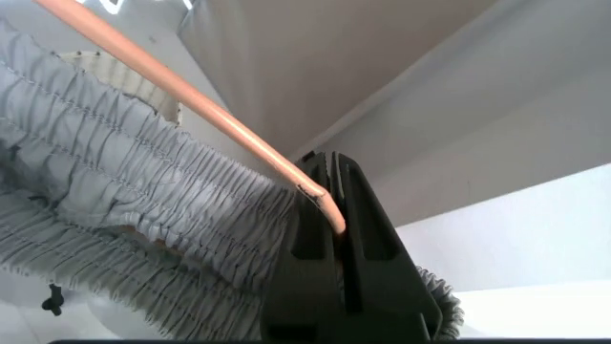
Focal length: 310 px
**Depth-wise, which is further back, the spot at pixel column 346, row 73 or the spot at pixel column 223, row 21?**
The spot at pixel column 223, row 21

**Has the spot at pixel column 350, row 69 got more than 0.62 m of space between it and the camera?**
Yes

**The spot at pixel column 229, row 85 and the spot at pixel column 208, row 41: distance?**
0.23 m

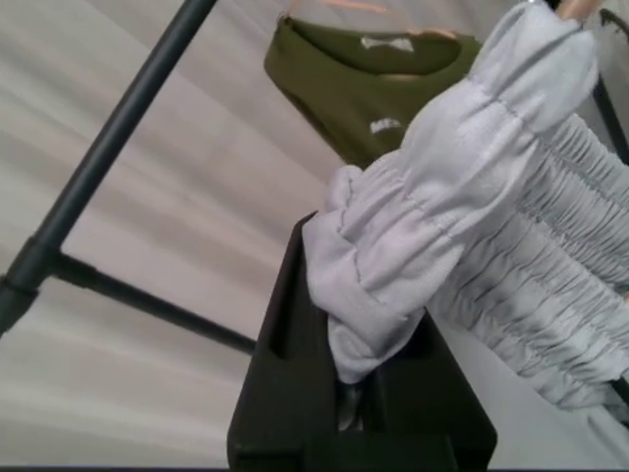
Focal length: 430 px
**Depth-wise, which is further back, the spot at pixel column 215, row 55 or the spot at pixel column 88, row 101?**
The spot at pixel column 215, row 55

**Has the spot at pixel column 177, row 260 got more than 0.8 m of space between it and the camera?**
Yes

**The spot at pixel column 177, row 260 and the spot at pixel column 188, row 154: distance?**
0.28 m

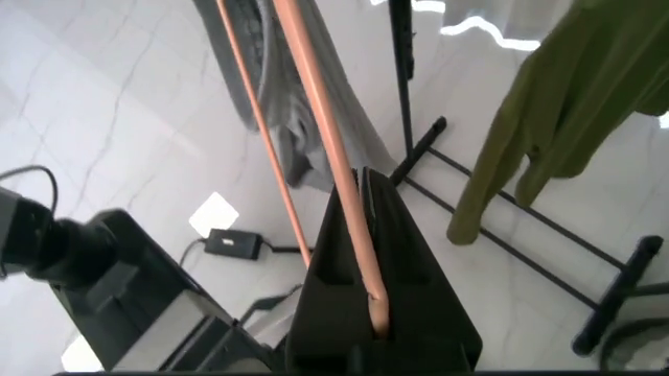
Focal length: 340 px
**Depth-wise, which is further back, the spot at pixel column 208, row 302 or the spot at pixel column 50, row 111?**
The spot at pixel column 50, row 111

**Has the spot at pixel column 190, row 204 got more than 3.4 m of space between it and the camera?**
No

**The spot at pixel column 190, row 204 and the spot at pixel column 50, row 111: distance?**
1.09 m

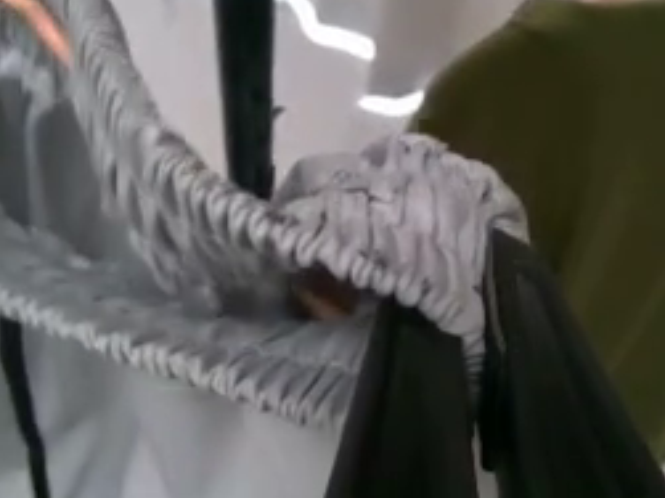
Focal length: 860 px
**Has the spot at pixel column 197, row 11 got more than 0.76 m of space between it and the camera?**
Yes

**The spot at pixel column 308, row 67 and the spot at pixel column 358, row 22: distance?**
0.14 m

